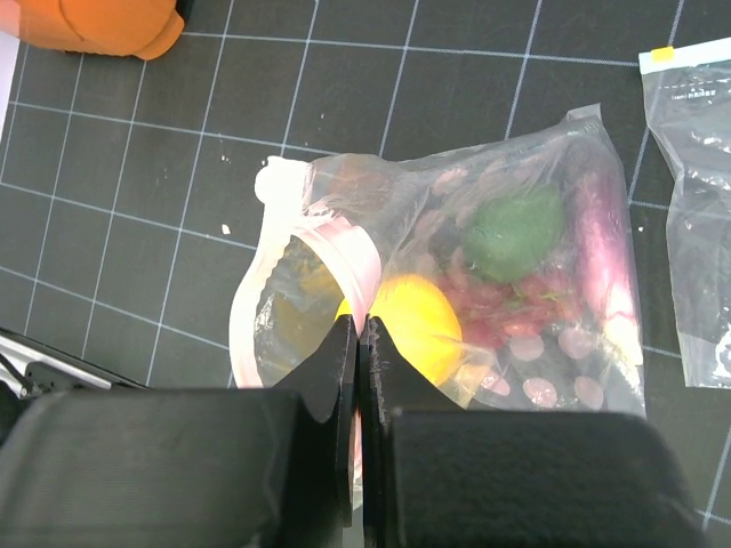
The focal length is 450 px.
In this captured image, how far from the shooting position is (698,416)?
330 mm

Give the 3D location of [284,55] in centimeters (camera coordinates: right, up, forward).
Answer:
(-8.4, 22.3, 45.5)

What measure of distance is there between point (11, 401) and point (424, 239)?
42.2 centimetres

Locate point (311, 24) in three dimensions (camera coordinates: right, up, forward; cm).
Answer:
(-5.6, 25.1, 44.7)

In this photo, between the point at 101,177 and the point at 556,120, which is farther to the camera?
the point at 101,177

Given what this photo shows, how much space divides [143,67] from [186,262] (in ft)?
0.78

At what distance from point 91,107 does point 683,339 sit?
2.170 feet

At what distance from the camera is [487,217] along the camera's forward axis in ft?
1.22

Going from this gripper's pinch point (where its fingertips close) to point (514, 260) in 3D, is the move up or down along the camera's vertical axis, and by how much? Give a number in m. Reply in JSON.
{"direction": "up", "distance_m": 0.028}

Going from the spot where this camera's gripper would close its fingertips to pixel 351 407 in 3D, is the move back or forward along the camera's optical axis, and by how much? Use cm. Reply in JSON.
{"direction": "back", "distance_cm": 6.4}

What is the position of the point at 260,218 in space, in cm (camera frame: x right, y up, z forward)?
(-10.9, 5.6, 45.7)

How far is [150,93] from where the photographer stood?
20.13 inches

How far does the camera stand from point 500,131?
0.38 metres

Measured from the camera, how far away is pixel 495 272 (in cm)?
36.8

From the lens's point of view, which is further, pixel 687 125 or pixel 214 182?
pixel 214 182

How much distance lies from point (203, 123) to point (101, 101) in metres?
0.16

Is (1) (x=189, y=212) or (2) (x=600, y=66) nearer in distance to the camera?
(2) (x=600, y=66)

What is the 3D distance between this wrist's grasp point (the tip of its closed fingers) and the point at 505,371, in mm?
251

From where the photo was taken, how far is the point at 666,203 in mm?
341

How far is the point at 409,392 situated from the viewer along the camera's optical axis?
0.279 feet

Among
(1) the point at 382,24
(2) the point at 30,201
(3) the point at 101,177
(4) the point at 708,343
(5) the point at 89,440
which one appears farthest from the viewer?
(2) the point at 30,201

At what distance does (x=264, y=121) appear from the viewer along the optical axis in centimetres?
46.0

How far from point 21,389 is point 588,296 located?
2.105ft

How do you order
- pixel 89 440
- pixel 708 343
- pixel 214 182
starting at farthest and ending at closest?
pixel 214 182 > pixel 708 343 > pixel 89 440

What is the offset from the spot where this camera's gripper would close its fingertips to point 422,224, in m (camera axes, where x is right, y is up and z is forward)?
(0.051, 0.061, 0.242)

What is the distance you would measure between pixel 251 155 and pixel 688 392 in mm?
438

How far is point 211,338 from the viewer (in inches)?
18.56
